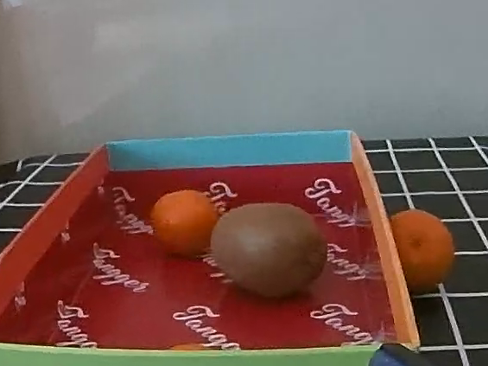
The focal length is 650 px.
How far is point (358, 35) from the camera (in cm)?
56.6
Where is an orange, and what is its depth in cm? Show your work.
Location: (423, 242)
Edges: (416, 209), (435, 287)
Apparent span = sqrt((435 - 416)^2 + (287 - 209)^2) = 80 px
Real span ≈ 4.1 cm
Depth = focal length * real span / apparent span = 650 * 4.1 / 80 = 33.3 cm
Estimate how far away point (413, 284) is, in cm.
31.3
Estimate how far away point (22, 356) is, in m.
0.211
